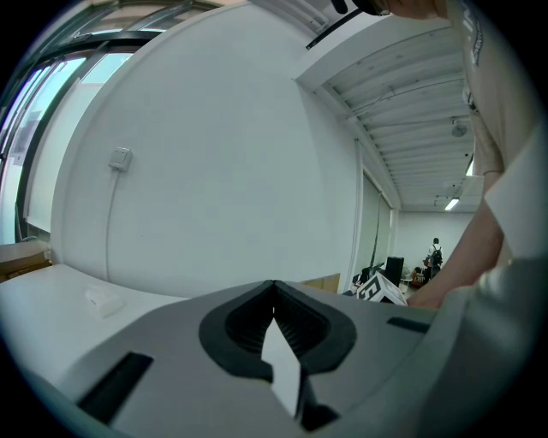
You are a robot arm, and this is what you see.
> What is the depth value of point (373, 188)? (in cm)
Somewhere near 221.9cm.
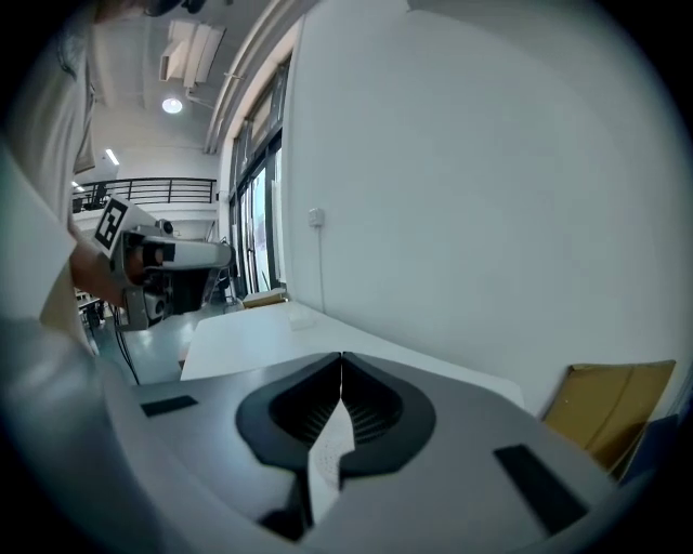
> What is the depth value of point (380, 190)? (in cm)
Somewhere near 56.9cm.
